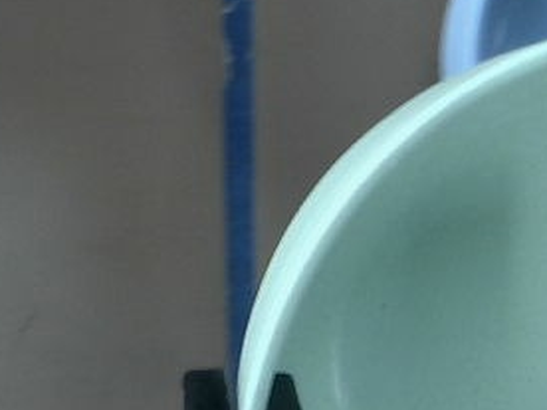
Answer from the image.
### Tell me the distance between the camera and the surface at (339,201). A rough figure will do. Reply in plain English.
About 163 millimetres.

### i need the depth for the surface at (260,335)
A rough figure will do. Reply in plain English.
Its depth is about 160 millimetres.

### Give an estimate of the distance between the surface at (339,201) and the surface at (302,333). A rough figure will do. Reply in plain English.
Just about 36 millimetres.

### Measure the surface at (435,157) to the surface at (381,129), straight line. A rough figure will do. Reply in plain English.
Straight line: 16 millimetres.

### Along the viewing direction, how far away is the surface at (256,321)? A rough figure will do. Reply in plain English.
The depth is 165 millimetres.

